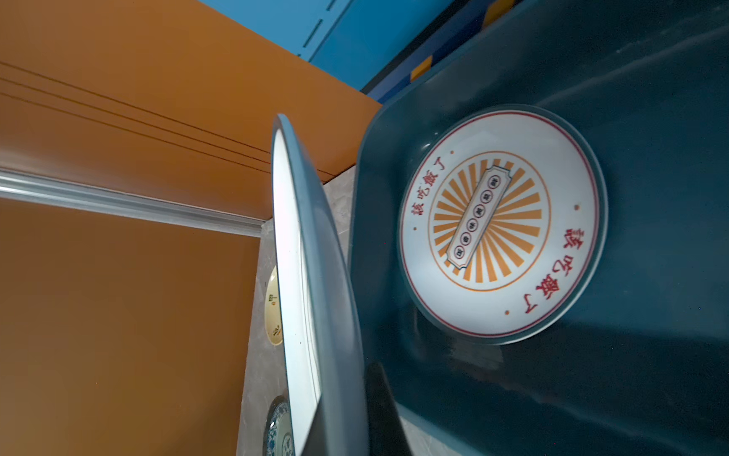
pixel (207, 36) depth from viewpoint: 25.3 cm
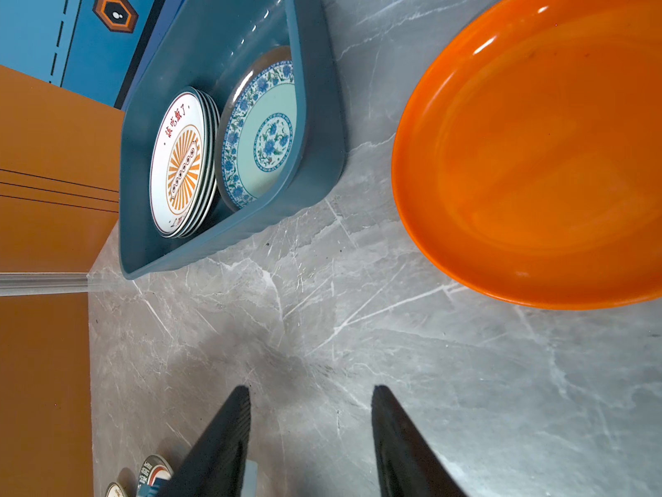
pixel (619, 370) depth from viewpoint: 13.7 cm
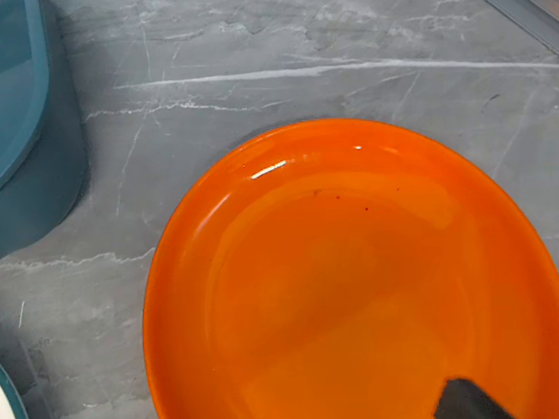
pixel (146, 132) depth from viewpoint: 26.7 cm
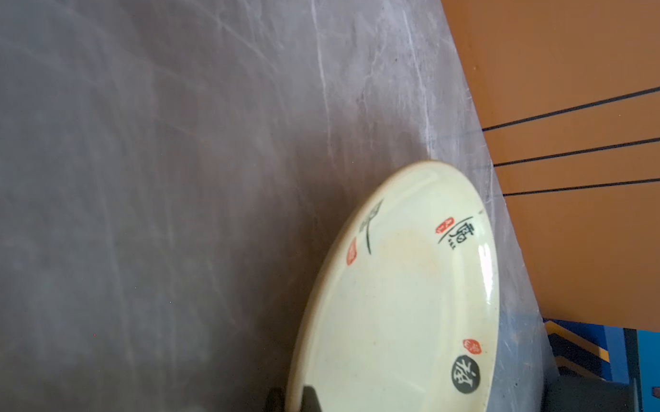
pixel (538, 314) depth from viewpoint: 39.7 cm
